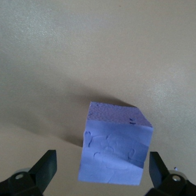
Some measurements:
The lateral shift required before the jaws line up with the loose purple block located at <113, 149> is 1 cm right.
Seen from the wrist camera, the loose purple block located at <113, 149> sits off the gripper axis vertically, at 2 cm up.
